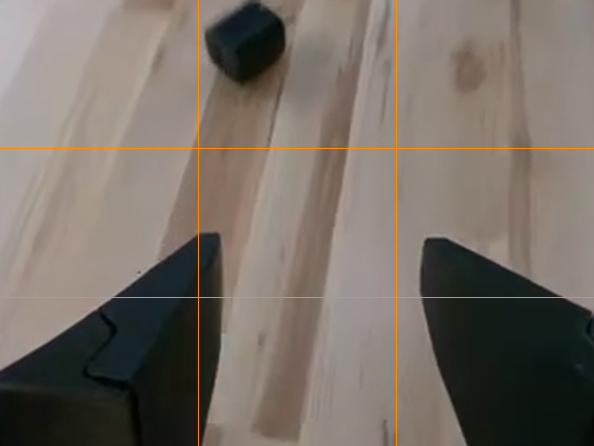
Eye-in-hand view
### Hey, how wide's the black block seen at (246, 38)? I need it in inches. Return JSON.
{"answer_in": 1.9}

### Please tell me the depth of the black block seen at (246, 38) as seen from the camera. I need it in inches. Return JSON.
{"answer_in": 13.9}

